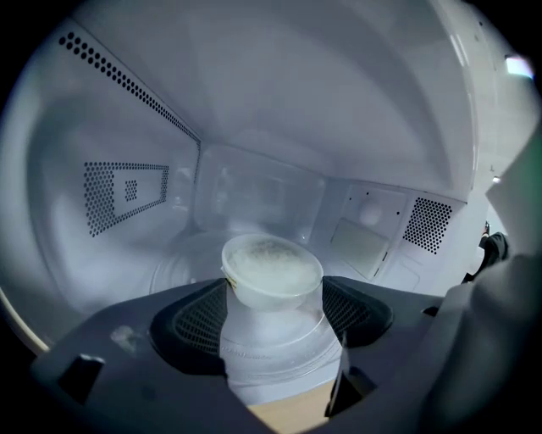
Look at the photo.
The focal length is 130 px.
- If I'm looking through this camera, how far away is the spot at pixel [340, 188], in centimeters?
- ~23.1 centimeters
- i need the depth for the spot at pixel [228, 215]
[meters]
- ~0.241 meters
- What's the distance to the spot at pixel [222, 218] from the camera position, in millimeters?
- ~238 millimeters
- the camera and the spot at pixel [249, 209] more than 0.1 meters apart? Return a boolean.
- True
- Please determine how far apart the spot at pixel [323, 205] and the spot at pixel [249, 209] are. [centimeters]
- ~16.0 centimeters
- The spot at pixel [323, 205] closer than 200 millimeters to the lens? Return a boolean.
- False
